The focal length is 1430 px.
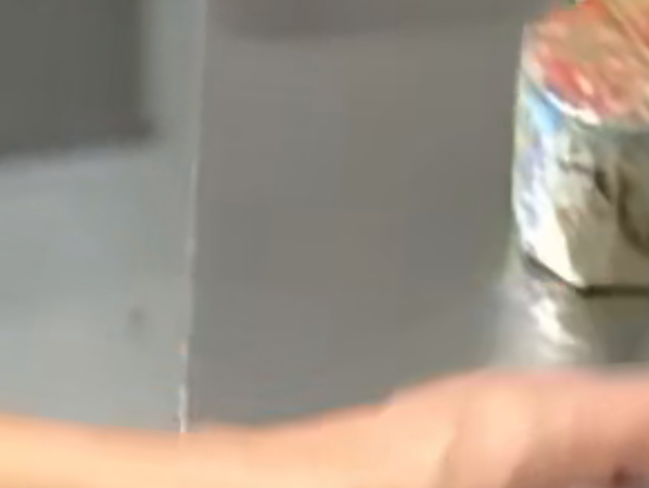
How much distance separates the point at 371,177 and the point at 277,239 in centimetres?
8.1

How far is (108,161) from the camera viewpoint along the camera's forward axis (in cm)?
201.1

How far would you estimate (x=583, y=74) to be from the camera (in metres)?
0.539

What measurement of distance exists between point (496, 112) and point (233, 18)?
0.178m

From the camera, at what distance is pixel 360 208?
0.965m

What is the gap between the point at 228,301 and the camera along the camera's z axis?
1.034 m

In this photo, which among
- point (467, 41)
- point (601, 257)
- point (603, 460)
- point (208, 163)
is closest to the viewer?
point (603, 460)

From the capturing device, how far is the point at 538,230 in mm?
589

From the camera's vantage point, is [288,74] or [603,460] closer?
[603,460]

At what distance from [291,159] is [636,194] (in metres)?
0.427

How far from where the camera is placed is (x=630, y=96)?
531 mm

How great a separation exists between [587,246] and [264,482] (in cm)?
27.1

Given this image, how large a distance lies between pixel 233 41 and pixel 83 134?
1.536 metres

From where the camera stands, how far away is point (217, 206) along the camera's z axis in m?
0.977

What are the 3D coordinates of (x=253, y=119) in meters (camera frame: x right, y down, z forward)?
(-0.046, -0.080, 0.915)

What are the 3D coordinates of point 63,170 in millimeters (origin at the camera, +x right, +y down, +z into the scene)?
(-370, -104, 2029)

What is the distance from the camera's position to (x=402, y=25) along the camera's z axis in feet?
2.780

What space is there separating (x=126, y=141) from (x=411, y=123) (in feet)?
4.560

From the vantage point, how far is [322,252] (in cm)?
98.9

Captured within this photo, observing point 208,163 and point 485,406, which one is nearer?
point 485,406

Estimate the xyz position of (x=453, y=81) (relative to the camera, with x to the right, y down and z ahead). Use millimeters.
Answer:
(79, -99, 874)

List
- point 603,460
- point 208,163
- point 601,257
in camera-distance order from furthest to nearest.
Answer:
1. point 208,163
2. point 601,257
3. point 603,460
